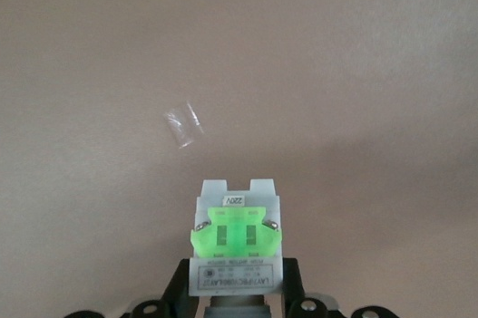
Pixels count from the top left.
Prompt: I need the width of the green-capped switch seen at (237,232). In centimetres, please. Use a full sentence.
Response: A grasp on the green-capped switch seen at (237,232) requires a jaw opening of about 2.0 centimetres.

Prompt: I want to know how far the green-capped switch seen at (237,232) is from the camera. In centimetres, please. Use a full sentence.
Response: From where the picture was taken, the green-capped switch seen at (237,232) is about 14.3 centimetres away.

